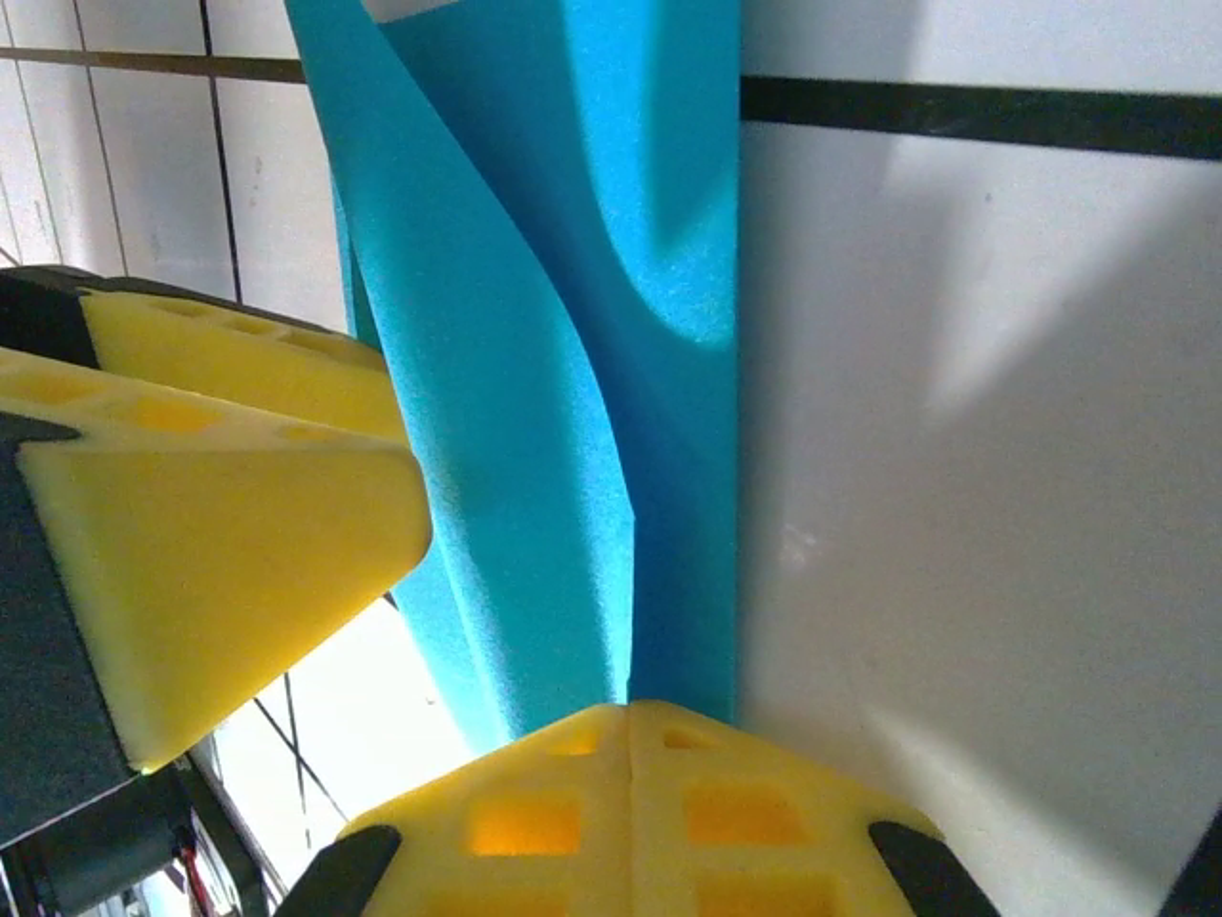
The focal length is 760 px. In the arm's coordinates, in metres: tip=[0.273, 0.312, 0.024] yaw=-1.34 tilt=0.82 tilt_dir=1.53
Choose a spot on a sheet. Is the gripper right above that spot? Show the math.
Sheet: pixel (556, 287)
Going straight down, the gripper lands at: (690, 705)
Gap right in the image ≈ -0.016 m
Gap up in the image ≈ 0.054 m
Image right, in the arm's axes = (cos(yaw), sin(yaw)) = (cos(-1.34), sin(-1.34)) = (0.229, -0.973)
Image up, in the arm's axes = (-sin(yaw), cos(yaw)) = (0.973, 0.229)
Move = gap right * image right + gap up * image up = -0.016 * (0.229, -0.973) + 0.054 * (0.973, 0.229) = (0.049, 0.028) m
Target = tip + move = (0.273, 0.312) + (0.049, 0.028) = (0.322, 0.340) m
Distance to move = sqrt(0.049^2 + 0.028^2) = 0.056 m
Lined up (within 0.02 m)? 0.056 >= 0.02, so no
